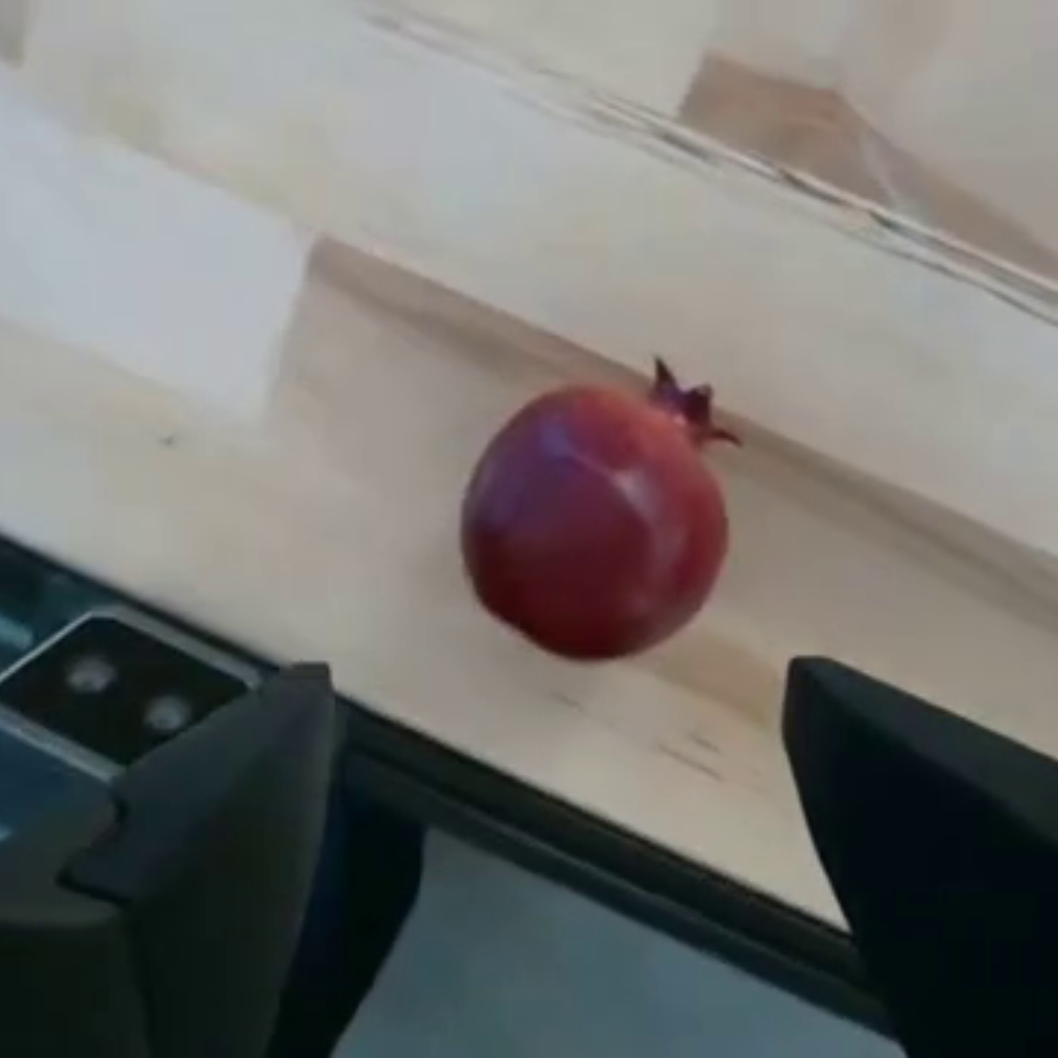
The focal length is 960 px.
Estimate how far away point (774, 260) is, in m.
0.175
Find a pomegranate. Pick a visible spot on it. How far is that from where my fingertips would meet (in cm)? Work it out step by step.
Where the fingertips would meet: pixel (578, 693), depth ≈ 10.9 cm
Pomegranate: pixel (598, 527), depth ≈ 15.5 cm
Forward = object depth - fingertip depth = 15.5 - 10.9 = 4.6 cm
Right of the fingertips ≈ 0.8 cm
Down from the fingertips ≈ -1.9 cm
Total distance = √(forward² + right² + down²) = √(4.6² + 0.8² + (-1.9)²) = 5.0 cm
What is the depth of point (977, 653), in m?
0.189
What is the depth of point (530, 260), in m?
0.184
